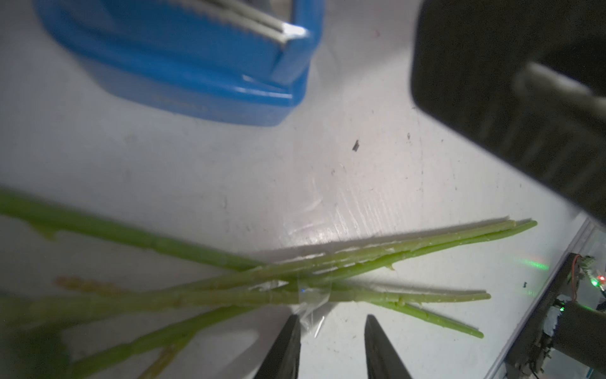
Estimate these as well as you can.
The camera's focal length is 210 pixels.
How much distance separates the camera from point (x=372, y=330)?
8.0 cm
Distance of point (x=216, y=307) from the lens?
7.9 cm
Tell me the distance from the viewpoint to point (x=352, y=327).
11.6 cm
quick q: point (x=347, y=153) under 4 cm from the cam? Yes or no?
no
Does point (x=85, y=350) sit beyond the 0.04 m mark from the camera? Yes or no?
yes
